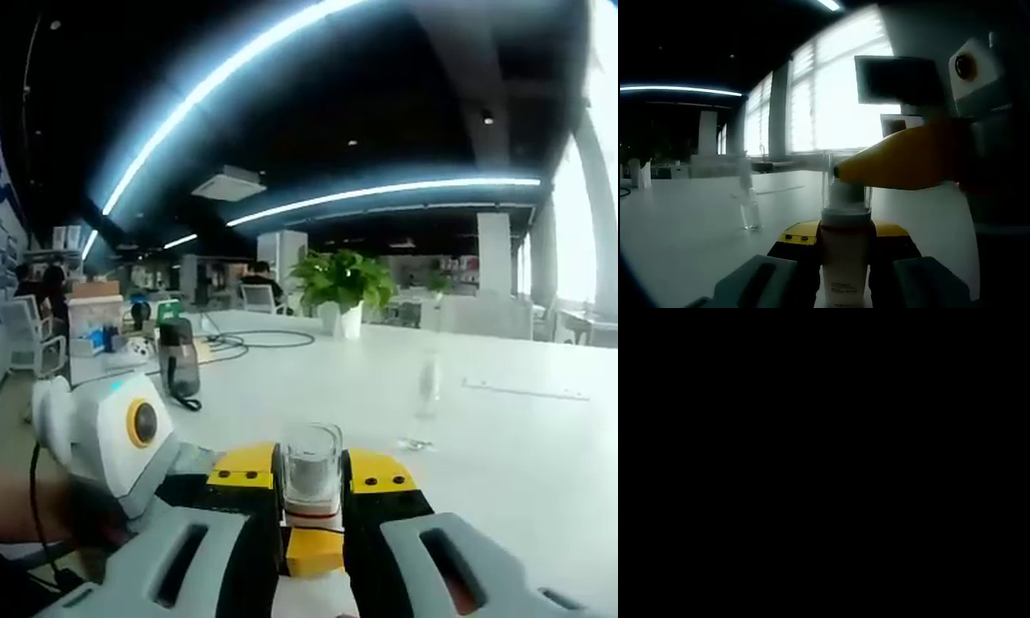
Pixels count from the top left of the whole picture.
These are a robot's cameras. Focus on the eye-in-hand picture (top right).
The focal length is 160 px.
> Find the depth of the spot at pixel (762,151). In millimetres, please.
~3063mm.
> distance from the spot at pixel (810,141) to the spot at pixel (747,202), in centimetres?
~182.9cm.
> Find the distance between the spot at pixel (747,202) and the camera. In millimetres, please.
~231mm.
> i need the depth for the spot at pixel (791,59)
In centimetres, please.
~249.6cm.
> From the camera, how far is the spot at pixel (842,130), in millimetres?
~1697mm.
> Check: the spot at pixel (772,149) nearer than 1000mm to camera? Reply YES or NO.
NO.
